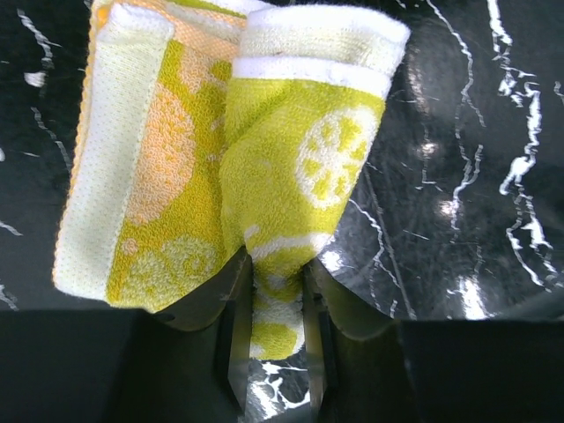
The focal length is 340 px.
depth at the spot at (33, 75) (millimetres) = 131
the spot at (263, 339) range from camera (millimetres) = 133
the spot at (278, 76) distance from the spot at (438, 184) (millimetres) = 101
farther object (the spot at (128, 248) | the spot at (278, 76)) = spot at (128, 248)
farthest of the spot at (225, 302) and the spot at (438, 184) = spot at (438, 184)
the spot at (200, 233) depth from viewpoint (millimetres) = 138
